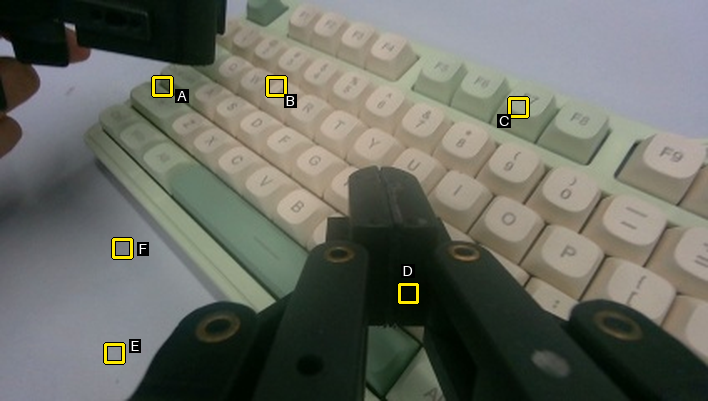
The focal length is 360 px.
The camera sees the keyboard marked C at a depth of 0.133 meters.
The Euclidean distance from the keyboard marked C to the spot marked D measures 0.090 meters.
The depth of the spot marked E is 0.142 meters.
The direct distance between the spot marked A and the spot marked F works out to 0.088 meters.
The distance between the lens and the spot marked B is 0.171 meters.
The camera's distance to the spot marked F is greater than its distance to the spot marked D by 0.087 meters.
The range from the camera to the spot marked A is 0.195 meters.
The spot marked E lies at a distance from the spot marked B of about 0.131 meters.
